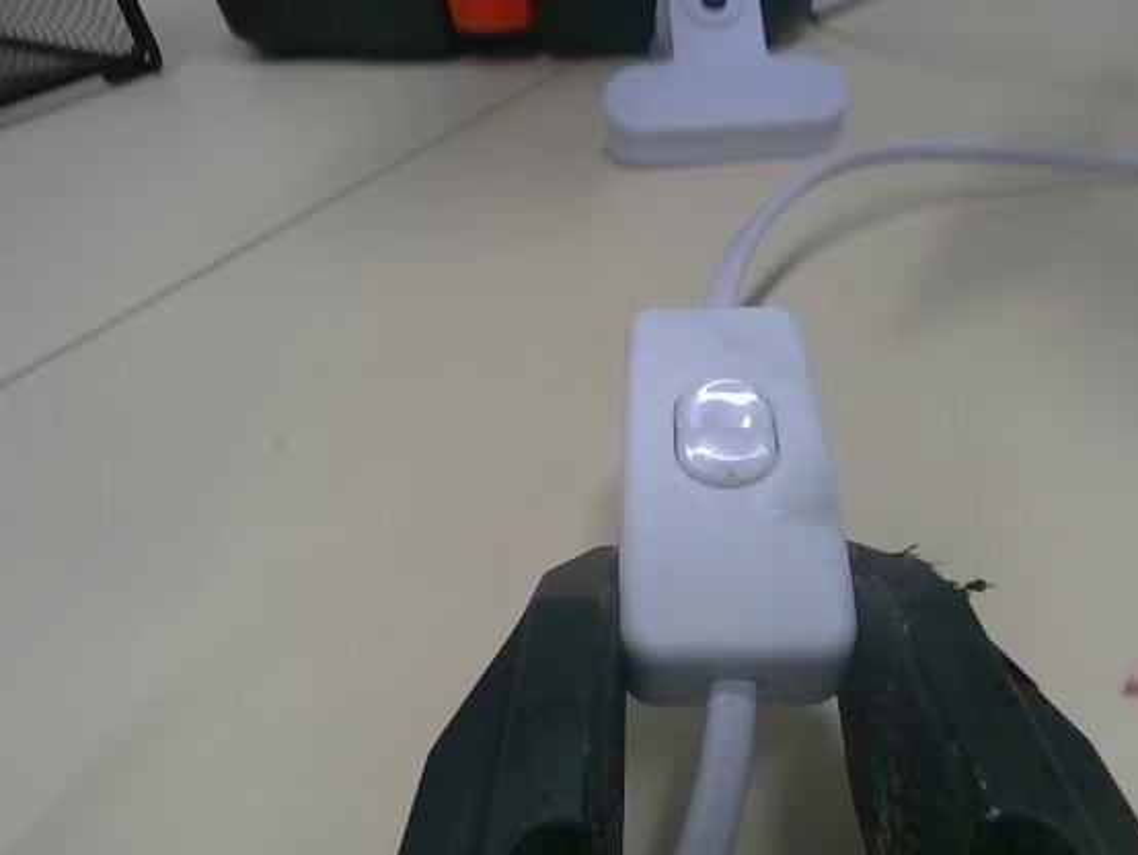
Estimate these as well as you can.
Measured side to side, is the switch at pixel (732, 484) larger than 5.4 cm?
nope
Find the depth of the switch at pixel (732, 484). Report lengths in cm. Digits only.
8.6
